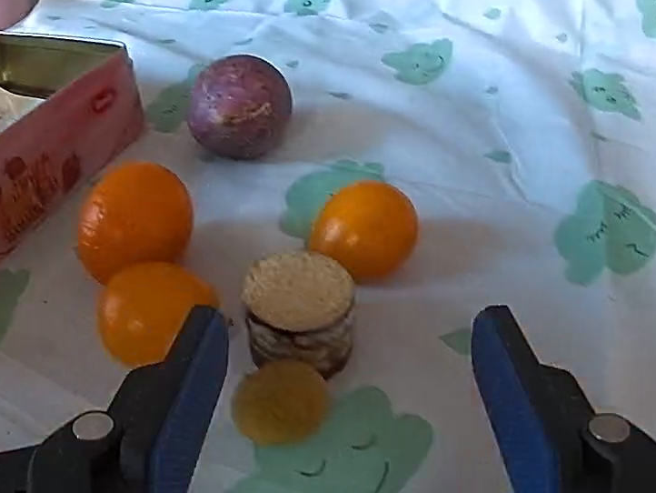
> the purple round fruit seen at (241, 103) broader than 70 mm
Nope.
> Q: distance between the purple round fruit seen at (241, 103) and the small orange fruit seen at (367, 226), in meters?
0.089
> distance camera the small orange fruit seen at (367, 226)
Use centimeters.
19.1
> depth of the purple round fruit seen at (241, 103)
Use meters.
0.242
